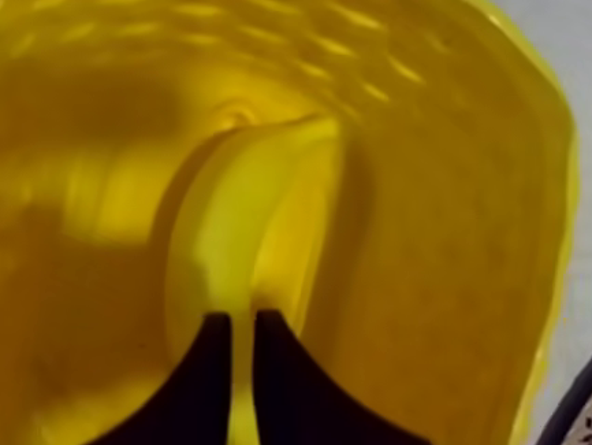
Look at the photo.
the depth at the point at [126, 277]? I need it in centimetres. A rough figure will do. Answer in JSON.
Answer: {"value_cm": 20}
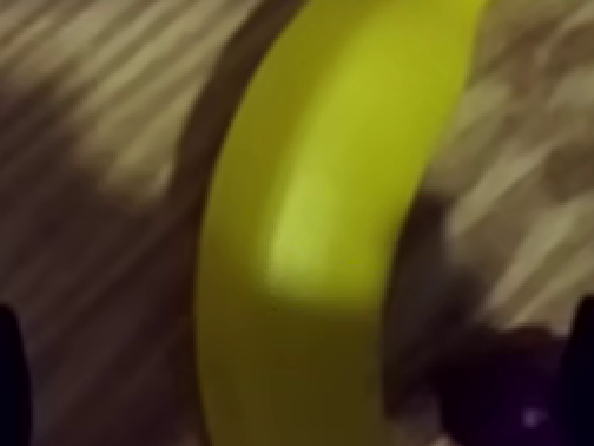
the depth at the point at [420, 83]? I need it in centimetres. A rough figure will do. Answer in JSON.
Answer: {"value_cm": 16}
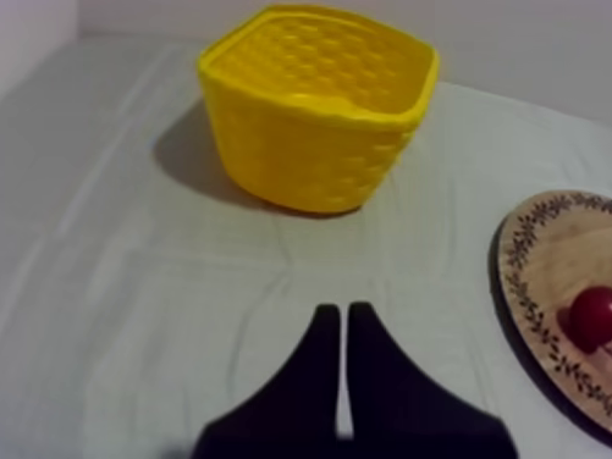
the depth at the point at [65, 151]? I need it in centimetres. A rough figure will do. Answer in JSON.
Answer: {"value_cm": 45}
